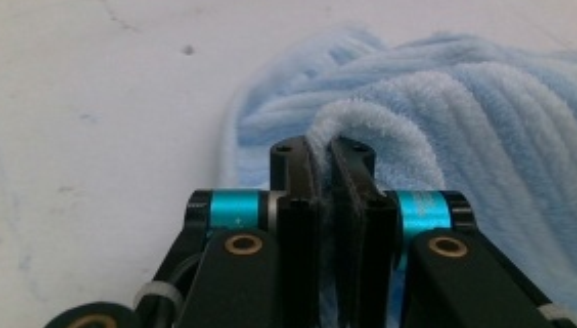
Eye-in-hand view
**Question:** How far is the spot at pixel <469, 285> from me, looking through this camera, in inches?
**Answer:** 2.5 in

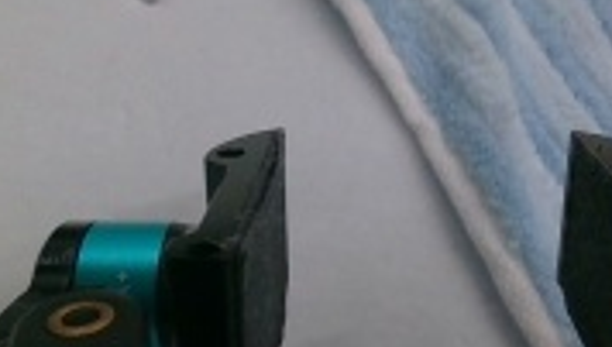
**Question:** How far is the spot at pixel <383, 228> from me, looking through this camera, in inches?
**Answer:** 5.2 in

